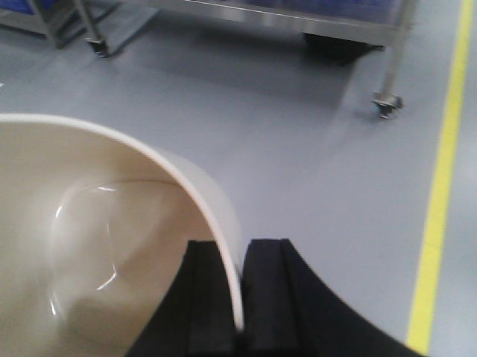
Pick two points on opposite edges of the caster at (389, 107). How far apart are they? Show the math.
Physical size ~ 9.0 cm
Endpoints: (377, 106), (401, 108)
Size in pixels = sqrt((401 - 377)**2 + (108 - 106)**2) = 24 px
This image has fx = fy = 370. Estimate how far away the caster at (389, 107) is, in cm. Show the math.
Depth = focal length * physical size / size in pixels = 370 * 9.0 / 24 = 138.8 cm
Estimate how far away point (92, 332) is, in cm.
19.5
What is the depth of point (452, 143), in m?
1.40
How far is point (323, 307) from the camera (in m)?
0.08
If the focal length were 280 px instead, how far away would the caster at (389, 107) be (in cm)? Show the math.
Depth = focal length * physical size / size in pixels = 280 * 9.0 / 24 = 105.0 cm
